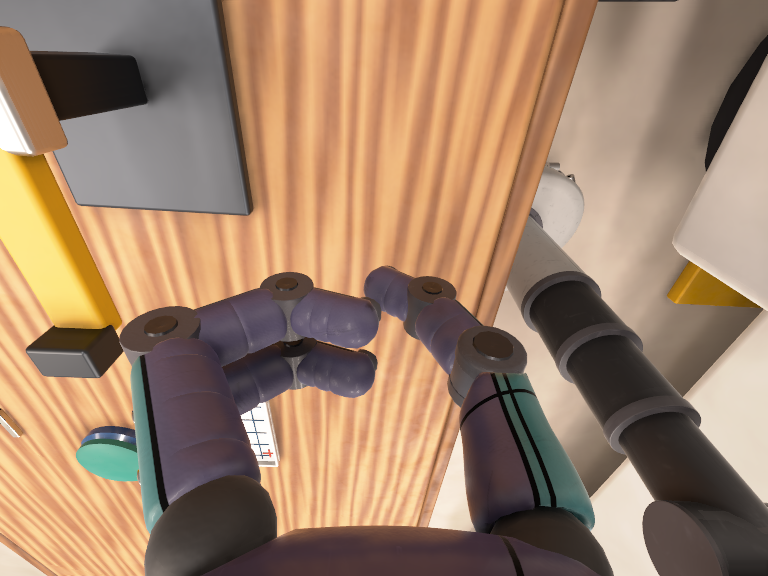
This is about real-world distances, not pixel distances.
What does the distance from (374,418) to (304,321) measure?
463 mm

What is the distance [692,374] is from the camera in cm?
170.1

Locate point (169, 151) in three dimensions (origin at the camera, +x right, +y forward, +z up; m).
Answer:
(-0.171, 0.269, 0.109)

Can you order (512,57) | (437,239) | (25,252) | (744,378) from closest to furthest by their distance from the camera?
(25,252), (512,57), (437,239), (744,378)

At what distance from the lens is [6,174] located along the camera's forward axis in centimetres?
16.1

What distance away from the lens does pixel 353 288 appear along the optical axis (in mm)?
363

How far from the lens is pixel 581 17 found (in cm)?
23.7

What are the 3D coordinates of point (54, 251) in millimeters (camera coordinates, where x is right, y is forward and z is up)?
(-179, 184, 20)

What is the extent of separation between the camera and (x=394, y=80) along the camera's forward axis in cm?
25.7

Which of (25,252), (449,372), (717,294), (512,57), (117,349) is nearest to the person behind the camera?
(449,372)

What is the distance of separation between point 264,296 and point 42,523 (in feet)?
3.30

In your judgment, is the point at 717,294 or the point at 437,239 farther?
the point at 717,294

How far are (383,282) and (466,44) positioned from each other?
24.3 cm

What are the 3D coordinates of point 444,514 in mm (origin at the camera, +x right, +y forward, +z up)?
(455, 2546, -1705)

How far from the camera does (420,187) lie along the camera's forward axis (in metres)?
0.30

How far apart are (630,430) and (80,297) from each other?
1.928ft

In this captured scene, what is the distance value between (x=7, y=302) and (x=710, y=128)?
1676 mm

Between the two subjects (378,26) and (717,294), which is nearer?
(378,26)

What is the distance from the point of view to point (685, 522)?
0.34 m

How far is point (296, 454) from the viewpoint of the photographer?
54.1cm

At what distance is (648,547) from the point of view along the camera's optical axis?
37.7 centimetres

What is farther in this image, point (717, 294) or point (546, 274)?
point (717, 294)

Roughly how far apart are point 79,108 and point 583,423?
2337 millimetres
